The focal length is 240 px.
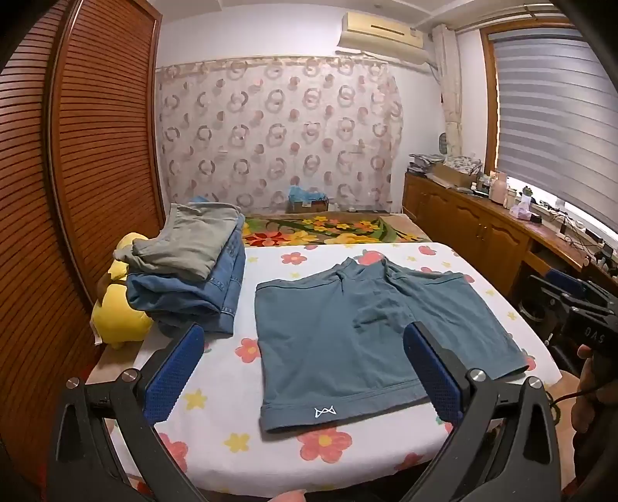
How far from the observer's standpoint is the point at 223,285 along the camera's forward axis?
331 millimetres

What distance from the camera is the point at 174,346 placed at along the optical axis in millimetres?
84

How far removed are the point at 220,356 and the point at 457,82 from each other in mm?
2633

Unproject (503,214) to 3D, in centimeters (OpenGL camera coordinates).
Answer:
(127.2, 29.0, -110.2)

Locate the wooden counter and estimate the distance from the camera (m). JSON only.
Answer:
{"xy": [473, 216], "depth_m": 1.371}

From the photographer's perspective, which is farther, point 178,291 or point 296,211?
point 296,211

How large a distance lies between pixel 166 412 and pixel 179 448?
18.8cm

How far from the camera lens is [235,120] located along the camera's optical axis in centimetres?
178.5

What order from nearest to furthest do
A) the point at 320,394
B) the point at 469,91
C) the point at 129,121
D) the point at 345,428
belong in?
the point at 345,428, the point at 320,394, the point at 129,121, the point at 469,91

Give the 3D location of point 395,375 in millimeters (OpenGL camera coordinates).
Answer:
(113, -141, -255)

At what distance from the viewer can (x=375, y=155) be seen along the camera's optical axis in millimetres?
2053

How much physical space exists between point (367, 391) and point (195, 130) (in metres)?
2.268

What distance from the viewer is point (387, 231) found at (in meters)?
1.406

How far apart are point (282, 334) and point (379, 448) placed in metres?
0.199

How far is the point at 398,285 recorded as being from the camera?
0.416m

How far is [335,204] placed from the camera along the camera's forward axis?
2251 mm

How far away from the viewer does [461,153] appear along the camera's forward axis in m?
1.755

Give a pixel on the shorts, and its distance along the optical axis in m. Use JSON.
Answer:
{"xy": [348, 332], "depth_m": 0.324}

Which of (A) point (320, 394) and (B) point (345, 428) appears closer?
(B) point (345, 428)

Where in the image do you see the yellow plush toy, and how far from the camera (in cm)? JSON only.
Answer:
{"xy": [116, 309], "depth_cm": 44.9}
